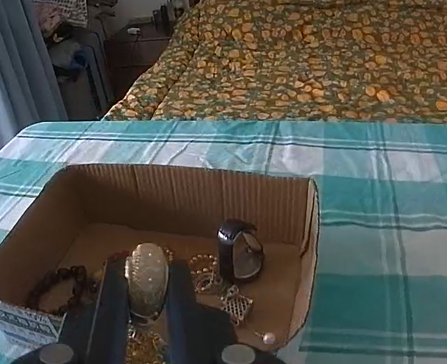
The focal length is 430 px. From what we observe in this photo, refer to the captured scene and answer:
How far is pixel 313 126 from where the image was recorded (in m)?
0.69

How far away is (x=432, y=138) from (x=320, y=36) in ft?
4.39

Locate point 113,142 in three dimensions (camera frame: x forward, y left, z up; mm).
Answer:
(706, 186, 66)

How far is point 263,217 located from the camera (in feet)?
1.51

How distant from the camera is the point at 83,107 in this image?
2305mm

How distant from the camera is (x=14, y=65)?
1.70 metres

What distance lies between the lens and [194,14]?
2039mm

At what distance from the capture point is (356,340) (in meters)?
0.37

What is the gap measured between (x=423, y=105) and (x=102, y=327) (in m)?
1.46

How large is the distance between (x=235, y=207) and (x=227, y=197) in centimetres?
1.4

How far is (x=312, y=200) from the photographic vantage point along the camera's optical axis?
40.7cm

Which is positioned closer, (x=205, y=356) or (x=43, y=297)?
(x=205, y=356)

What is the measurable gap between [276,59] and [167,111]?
1.937 ft

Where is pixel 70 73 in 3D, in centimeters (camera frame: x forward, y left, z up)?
(214.4, 81.2, 58.4)

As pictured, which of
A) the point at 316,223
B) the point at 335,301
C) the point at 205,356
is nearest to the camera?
the point at 205,356

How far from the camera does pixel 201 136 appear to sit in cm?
69.9

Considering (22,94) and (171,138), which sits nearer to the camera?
(171,138)

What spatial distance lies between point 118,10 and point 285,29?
1184 mm

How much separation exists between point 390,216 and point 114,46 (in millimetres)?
2231

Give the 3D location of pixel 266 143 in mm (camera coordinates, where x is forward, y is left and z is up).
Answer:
(661, -67, 59)

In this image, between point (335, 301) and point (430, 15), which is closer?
point (335, 301)

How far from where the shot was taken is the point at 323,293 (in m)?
0.42

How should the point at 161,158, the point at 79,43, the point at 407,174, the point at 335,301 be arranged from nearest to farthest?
the point at 335,301 < the point at 407,174 < the point at 161,158 < the point at 79,43
